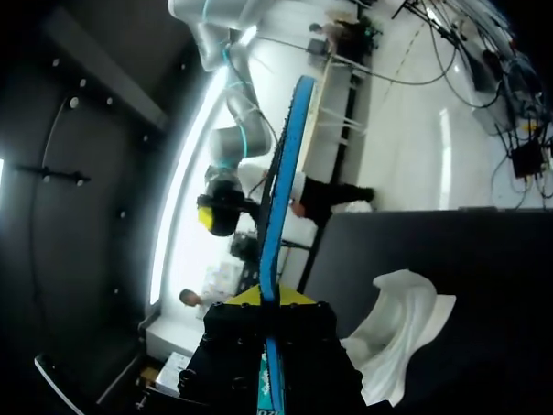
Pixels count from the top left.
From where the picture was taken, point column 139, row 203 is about 273.3 centimetres away.
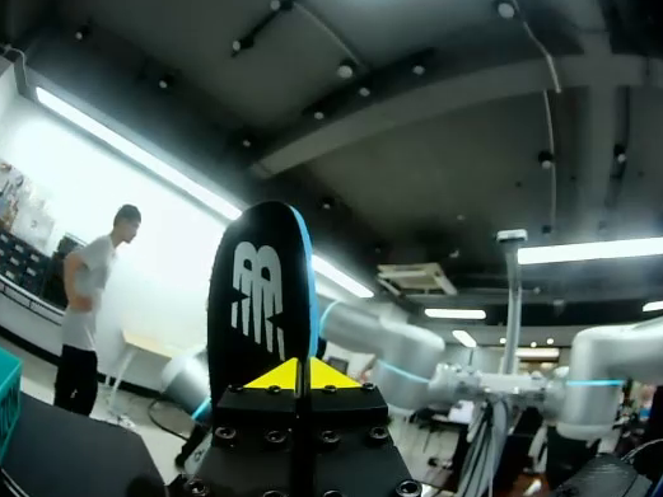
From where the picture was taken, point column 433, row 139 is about 234.0 centimetres away.
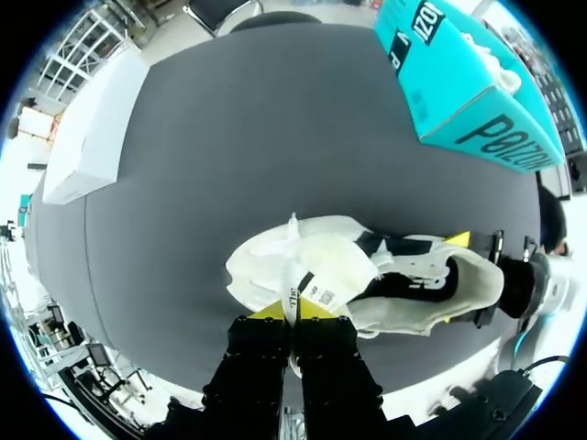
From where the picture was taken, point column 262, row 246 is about 17.5 centimetres away.
